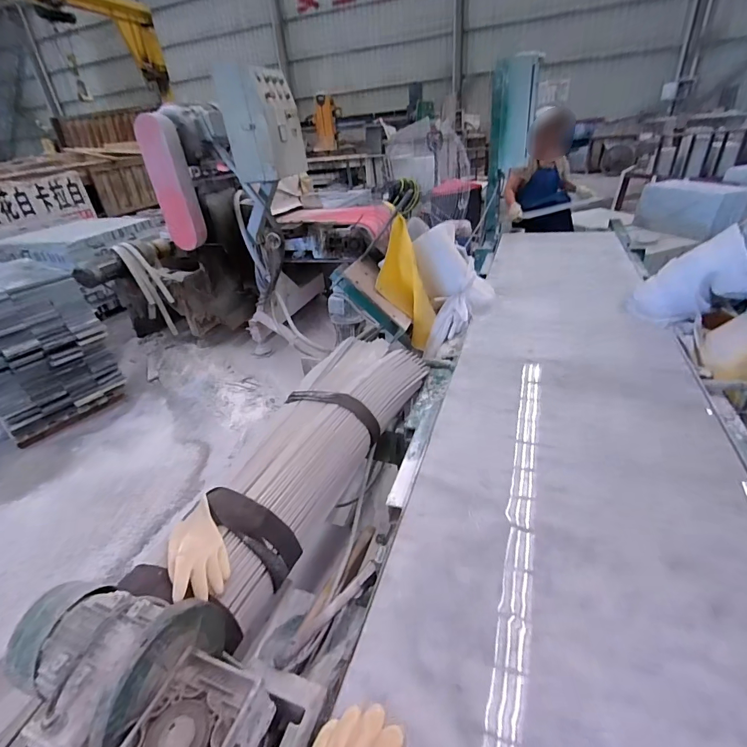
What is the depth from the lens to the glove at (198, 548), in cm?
84.9
